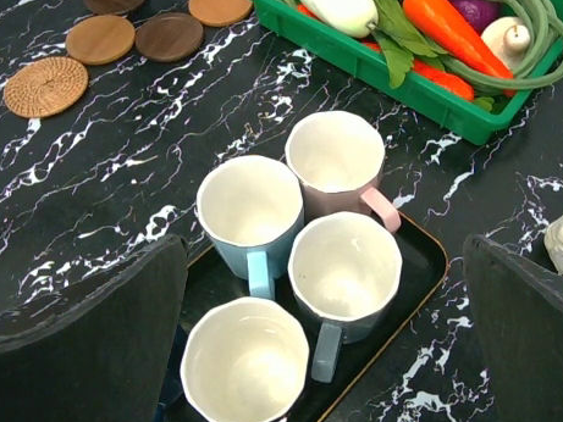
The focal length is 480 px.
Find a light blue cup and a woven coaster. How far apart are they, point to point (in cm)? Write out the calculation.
Light blue cup: pixel (249, 200), depth ≈ 39.7 cm
Woven coaster: pixel (54, 82), depth ≈ 58.6 cm
Offset across the image ≈ 30.9 cm
Depth offset = 58.6 − 39.7 = 18.9 cm
Straight-line distance = √(offset across the image² + depth offset²) = √(30.9² + 18.9²) = 36.2 cm
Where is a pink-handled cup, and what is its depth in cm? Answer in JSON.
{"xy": [334, 151], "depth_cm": 43.3}
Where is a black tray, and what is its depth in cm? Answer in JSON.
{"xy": [211, 286], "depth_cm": 45.2}
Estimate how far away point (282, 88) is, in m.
0.591
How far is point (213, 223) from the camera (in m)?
0.376
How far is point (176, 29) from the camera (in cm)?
63.8
